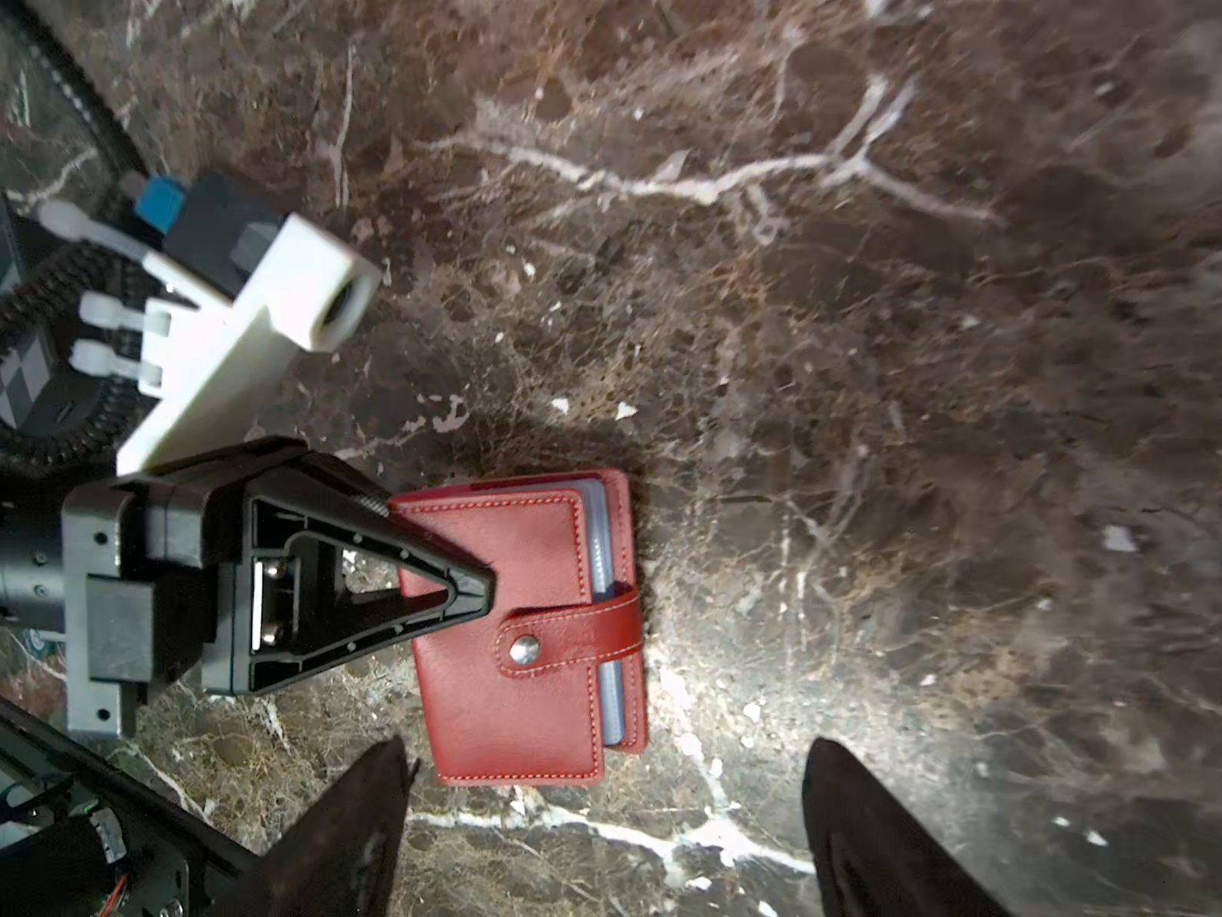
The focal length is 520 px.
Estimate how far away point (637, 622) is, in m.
0.180
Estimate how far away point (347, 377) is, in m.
0.260
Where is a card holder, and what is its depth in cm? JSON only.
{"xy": [508, 715], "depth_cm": 18.6}
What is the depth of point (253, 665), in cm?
15.8
